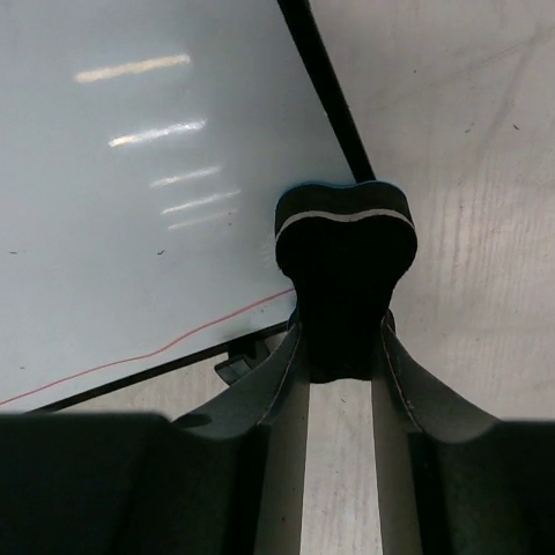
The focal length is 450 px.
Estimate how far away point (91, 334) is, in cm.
19.8
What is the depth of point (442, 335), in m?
0.203
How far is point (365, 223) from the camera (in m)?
0.130
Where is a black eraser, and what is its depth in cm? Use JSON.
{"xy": [347, 272], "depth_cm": 13.7}
